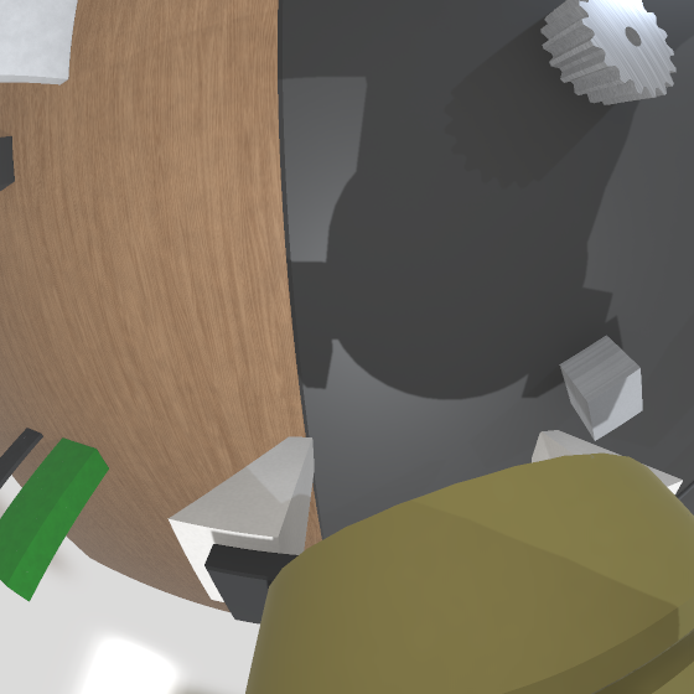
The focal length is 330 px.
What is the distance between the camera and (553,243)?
0.081 meters

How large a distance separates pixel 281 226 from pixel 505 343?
78.8cm

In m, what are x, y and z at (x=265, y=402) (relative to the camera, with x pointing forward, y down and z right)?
(1.084, 0.189, -0.278)

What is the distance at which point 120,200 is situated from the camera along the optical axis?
0.763 metres

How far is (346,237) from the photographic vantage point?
8.8cm

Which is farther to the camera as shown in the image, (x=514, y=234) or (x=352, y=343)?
(x=352, y=343)

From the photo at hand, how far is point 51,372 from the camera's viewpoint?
3.845 feet

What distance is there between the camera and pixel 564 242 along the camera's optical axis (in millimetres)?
81

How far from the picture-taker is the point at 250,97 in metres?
0.621

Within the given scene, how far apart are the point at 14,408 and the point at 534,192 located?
2.849m

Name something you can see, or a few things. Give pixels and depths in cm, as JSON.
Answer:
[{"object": "block", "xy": [604, 387], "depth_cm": 8.1}]

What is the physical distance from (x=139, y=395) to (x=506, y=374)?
1.401m

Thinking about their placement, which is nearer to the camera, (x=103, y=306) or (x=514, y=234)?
(x=514, y=234)

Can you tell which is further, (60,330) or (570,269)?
(60,330)

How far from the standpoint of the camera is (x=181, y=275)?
87.7 cm

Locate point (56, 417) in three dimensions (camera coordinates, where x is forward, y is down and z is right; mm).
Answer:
(1355, 414, -1720)

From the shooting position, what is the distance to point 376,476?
137mm

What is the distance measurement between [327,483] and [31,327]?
1.773m
